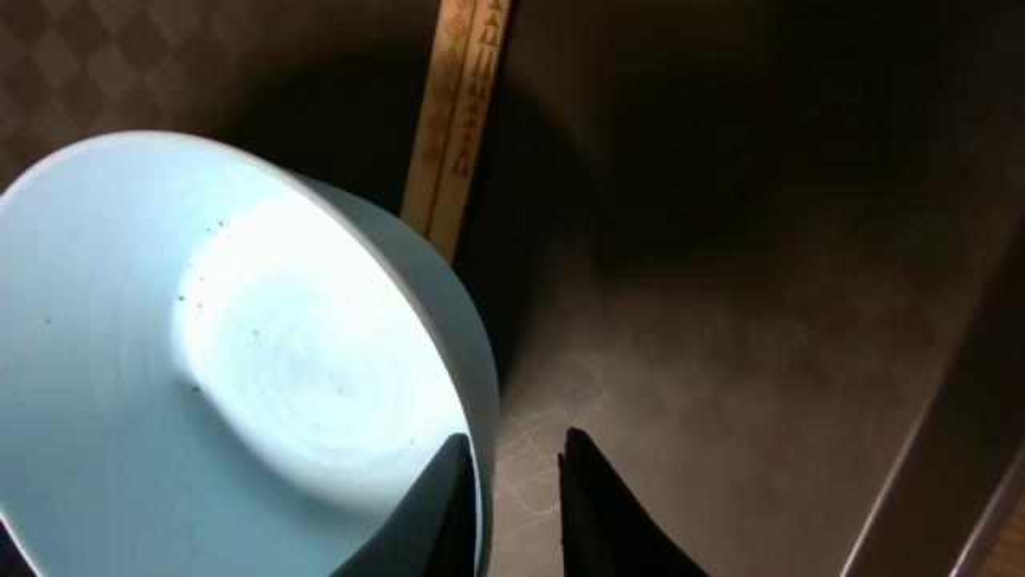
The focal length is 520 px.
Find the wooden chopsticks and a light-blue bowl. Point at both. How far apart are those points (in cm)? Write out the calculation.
Wooden chopsticks: at (457, 112), depth ≈ 12.5 cm
Light-blue bowl: at (242, 353), depth ≈ 13.4 cm
Difference across the image ≈ 8.2 cm
Depth difference = 13.4 - 12.5 = 0.9 cm
Straight-line distance = √(difference across the image² + depth difference²) = √(8.2² + 0.9²) = 8.2 cm
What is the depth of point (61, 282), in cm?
10.8
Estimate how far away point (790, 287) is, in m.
0.12
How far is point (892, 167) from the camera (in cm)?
11.6
